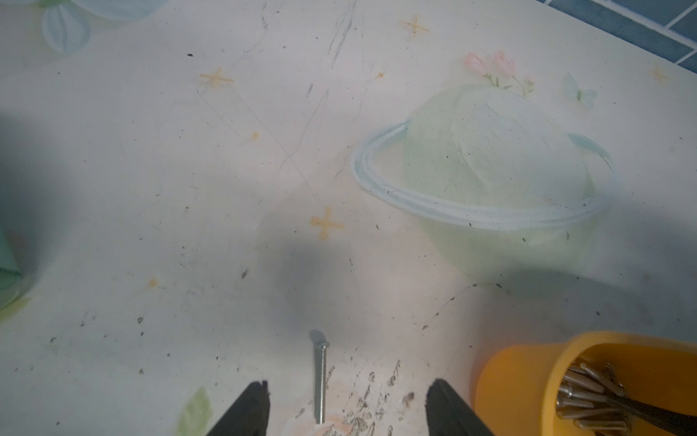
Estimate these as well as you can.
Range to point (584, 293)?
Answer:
roughly 0.216 m
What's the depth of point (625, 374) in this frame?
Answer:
roughly 0.185 m
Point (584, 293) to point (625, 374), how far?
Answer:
roughly 0.056 m
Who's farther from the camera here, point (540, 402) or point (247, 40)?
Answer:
point (247, 40)
